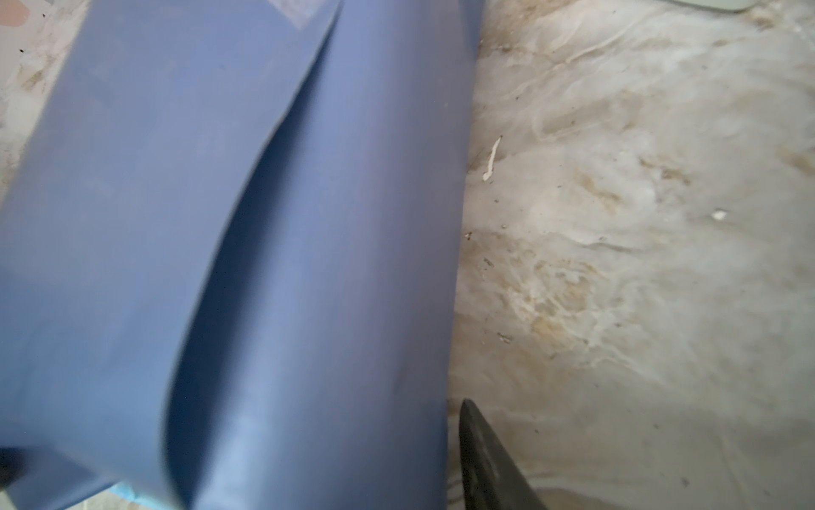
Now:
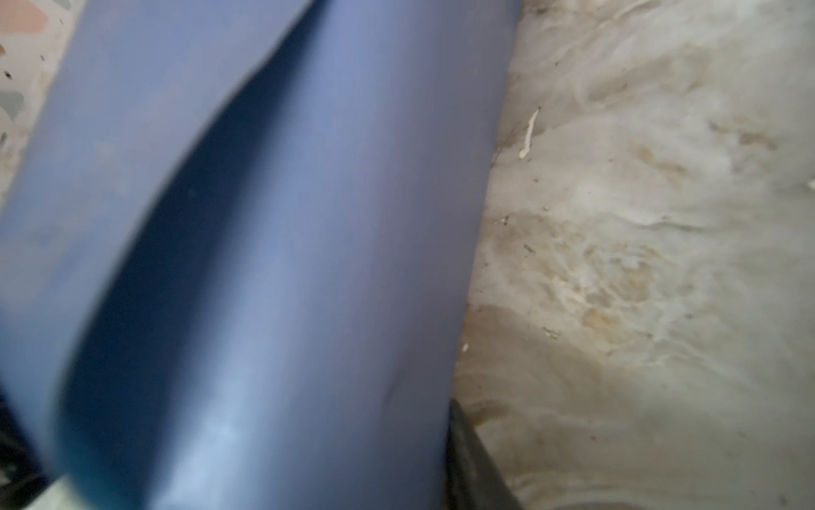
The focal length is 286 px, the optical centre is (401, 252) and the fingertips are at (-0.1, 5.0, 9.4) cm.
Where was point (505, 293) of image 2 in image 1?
[466, 301]
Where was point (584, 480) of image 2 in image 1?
[528, 469]
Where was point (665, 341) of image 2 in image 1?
[598, 346]
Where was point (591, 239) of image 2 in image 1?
[541, 256]
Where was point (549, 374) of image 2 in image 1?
[501, 374]
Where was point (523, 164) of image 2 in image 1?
[485, 186]
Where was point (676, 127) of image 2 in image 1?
[613, 161]
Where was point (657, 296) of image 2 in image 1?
[593, 307]
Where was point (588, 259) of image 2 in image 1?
[537, 273]
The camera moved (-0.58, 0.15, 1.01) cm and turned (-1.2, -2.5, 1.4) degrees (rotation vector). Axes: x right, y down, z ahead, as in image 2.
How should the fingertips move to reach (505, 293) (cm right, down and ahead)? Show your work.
Match in image 1: (466, 301)
Lens distortion: small
With the camera's turn undone = (466, 301) rotated by (1.2, 2.5, -1.4) degrees = (480, 294)
Shift in x = 480 - 505 = -25 px
Pixels from centre = 480 - 401 = 79 px
Depth = (focal length · move right - pixels from centre · move ahead) / shift = (286 · (-0.58) - 79 · 1.01) / (-25) = (-165.88 - 79.79) / (-25) = -245.67 / (-25) = 9.8 cm
Right of the camera = (x - centre x) · depth / focal length = (505 - 401) · 9.8 / 286 = 3.6 cm
Down from the camera = (y - centre y) · depth / focal length = (293 - 252) · 9.8 / 286 = 1.4 cm
From the fingertips = (right, down, depth) - fingertips = (3.6, 1.4, 9.8) - (-0.1, 5.0, 9.4) = (3.7, -3.6, 0.4) cm
Between the fingers? no
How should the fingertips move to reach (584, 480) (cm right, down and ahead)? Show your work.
Match in image 1: (528, 469)
Lens distortion: small
With the camera's turn undone = (528, 469) rotated by (1.2, 2.5, -1.4) degrees = (546, 461)
Shift in x = 546 - 584 = -38 px
Pixels from centre = 546 - 401 = 145 px
Depth = (focal length · move right - pixels from centre · move ahead) / shift = (286 · (-0.58) - 145 · 1.01) / (-38) = (-165.88 - 146.45) / (-38) = -312.33 / (-38) = 8.2 cm
Right of the camera ≈ 5.3 cm
Down from the camera ≈ 6.1 cm
From the fingertips = (right, down, depth) - fingertips = (5.3, 6.1, 8.2) - (-0.1, 5.0, 9.4) = (5.4, 1.1, -1.2) cm
Between the fingers? no
